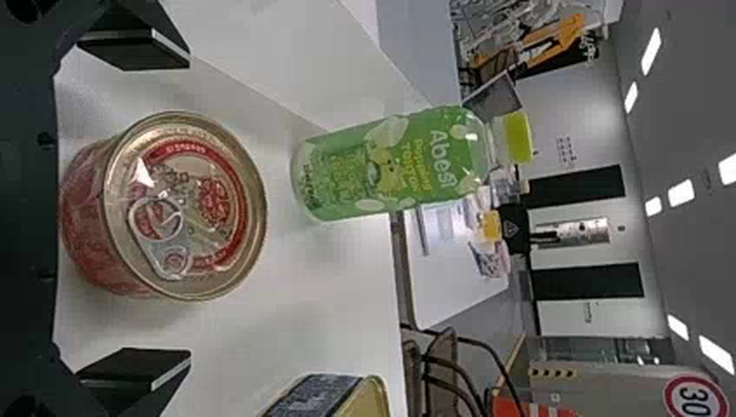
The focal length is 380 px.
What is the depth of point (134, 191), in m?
0.131
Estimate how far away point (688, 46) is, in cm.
422.0
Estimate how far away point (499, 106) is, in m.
0.881
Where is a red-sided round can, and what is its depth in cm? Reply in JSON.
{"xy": [164, 195], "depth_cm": 14.1}
